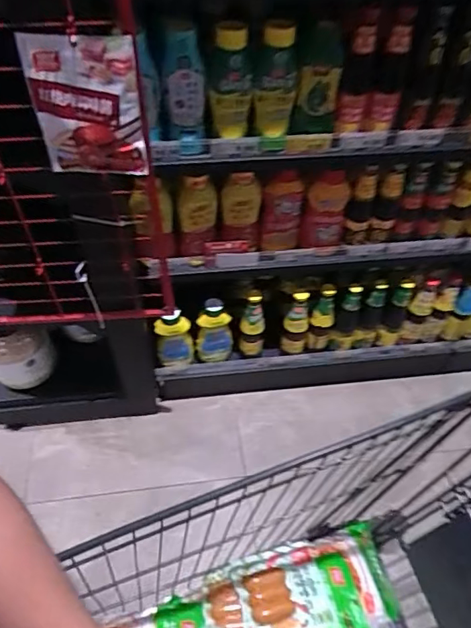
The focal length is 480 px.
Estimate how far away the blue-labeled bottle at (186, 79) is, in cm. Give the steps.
Edge pixels: (183, 20), (183, 154)
Actual span ≈ 23.7 cm
Apparent span = 154 − 20 = 134 px
Depth = focal length × actual span / apparent span = 480 × 23.7 / 134 = 84.9 cm
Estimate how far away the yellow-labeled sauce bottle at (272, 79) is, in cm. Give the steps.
Edge pixels: (282, 19), (270, 139)
Actual span ≈ 21.5 cm
Apparent span = √((282 − 270)² + (139 − 19)²) = 121 px
Depth = focal length × actual span / apparent span = 480 × 21.5 / 121 = 85.3 cm
